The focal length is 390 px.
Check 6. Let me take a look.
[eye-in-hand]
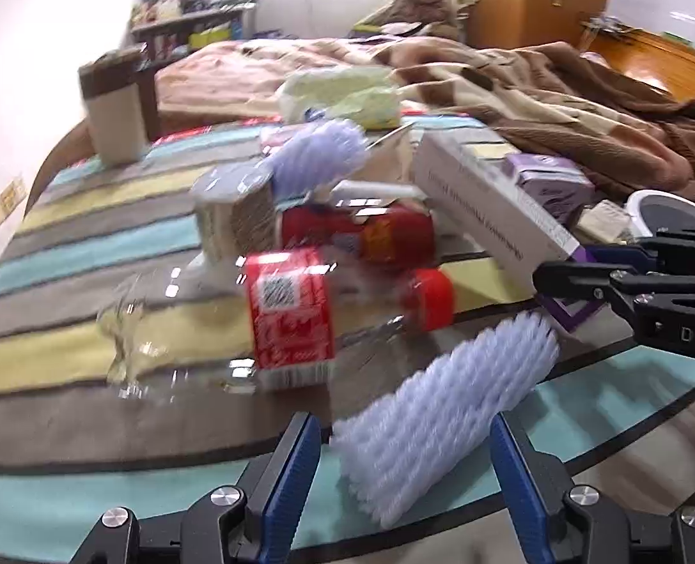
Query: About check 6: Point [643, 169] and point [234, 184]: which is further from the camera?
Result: Point [643, 169].
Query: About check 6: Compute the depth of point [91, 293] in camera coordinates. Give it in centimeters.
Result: 23.2 cm.
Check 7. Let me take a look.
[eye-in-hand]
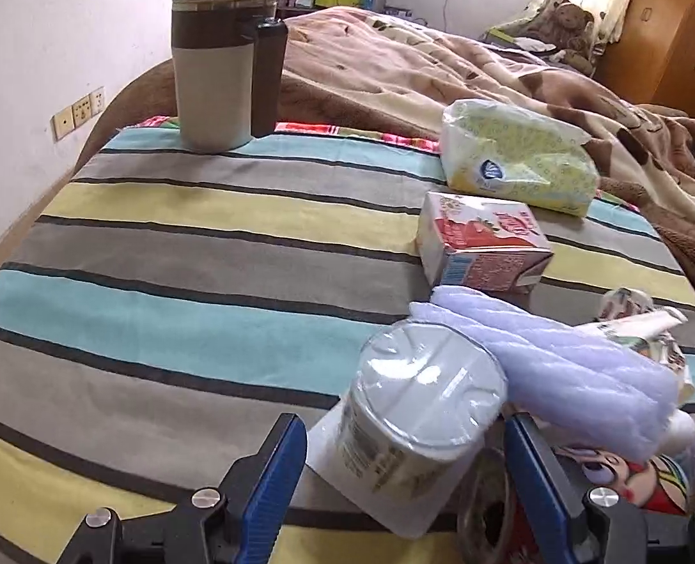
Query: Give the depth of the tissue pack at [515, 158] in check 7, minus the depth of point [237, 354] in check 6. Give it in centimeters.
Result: 10.3 cm.
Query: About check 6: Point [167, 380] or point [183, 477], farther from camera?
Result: Point [167, 380].
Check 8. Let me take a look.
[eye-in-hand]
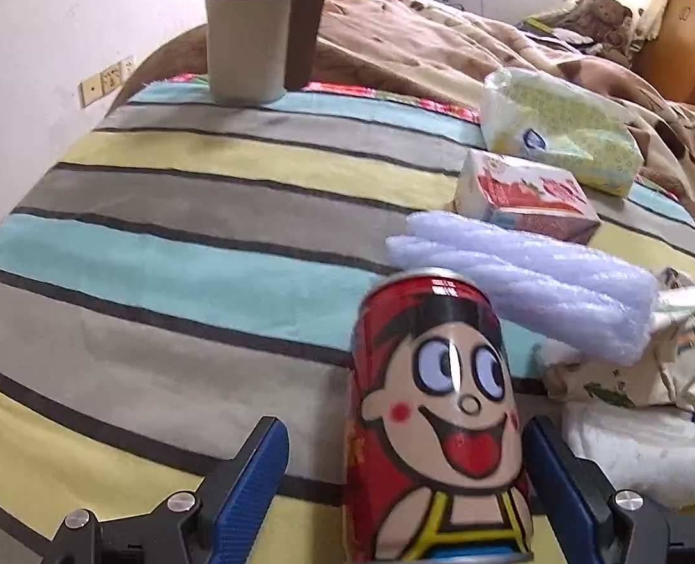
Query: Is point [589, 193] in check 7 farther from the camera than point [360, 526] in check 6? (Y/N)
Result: Y.
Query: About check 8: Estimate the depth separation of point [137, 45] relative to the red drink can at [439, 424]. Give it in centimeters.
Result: 93.8 cm.
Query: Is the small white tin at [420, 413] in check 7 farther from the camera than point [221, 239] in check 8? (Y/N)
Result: N.
